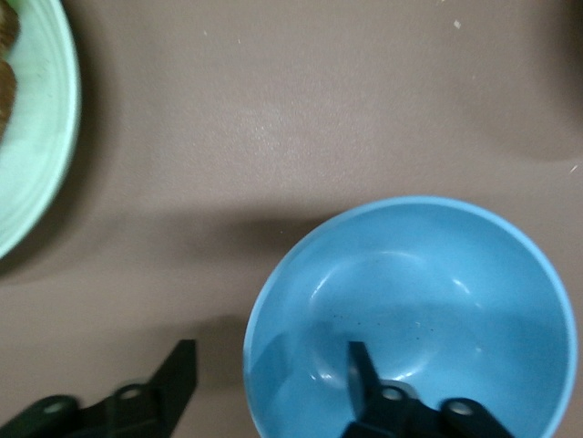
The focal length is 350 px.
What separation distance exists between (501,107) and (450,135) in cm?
3.1

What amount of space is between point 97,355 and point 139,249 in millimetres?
64

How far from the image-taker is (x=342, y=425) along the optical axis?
171 mm

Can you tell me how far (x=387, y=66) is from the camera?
0.182 meters

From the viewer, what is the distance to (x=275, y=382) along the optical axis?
0.521 ft

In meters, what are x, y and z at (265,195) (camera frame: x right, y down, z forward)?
(-0.015, -0.014, 0.186)

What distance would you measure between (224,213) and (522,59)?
6.97 inches

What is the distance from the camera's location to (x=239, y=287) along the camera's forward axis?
0.624 feet

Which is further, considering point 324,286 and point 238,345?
point 238,345

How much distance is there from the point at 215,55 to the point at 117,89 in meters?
0.052

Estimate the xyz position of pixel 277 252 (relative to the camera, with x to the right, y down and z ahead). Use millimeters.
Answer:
(-9, 16, 190)

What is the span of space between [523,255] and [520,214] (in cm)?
6.1

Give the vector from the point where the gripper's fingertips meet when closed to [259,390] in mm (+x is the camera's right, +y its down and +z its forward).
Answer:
(-4, 7, -19)

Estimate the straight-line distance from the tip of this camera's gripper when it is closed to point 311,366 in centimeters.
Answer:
2.4

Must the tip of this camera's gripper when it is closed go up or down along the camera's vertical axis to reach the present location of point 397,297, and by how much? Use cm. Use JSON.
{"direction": "up", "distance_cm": 2.5}

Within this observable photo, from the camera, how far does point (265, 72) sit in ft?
0.591

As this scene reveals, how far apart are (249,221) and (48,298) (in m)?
0.115

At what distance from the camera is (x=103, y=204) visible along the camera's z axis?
183mm

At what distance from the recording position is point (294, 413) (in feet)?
0.528

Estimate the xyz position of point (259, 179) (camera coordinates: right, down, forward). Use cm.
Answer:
(-1.8, -2.3, 18.5)

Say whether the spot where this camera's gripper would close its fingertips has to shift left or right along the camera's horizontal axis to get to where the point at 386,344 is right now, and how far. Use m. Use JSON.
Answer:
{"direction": "right", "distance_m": 0.058}

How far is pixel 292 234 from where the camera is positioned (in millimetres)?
189

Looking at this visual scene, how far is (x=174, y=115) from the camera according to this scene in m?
0.180
